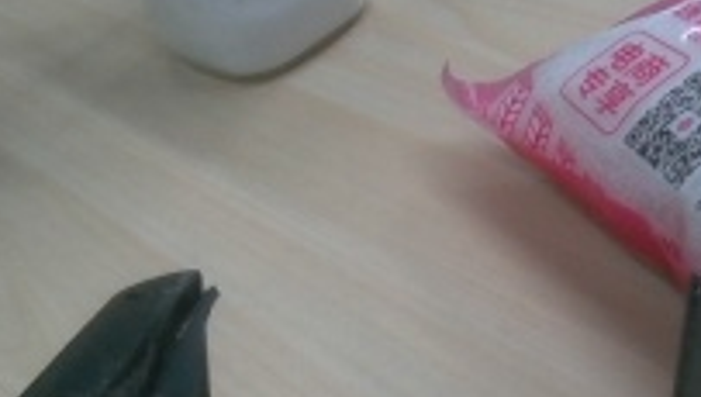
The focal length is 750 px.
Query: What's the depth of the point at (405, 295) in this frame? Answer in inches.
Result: 7.8
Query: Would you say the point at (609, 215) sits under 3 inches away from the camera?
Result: nope
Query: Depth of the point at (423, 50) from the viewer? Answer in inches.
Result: 11.0
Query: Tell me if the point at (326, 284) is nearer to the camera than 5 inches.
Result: nope
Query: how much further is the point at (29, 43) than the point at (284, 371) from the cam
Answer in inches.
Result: 6.5
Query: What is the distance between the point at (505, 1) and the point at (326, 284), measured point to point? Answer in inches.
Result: 5.7
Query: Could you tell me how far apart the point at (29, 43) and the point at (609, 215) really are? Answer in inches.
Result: 11.2
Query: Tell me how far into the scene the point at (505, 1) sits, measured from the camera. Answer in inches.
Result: 11.4
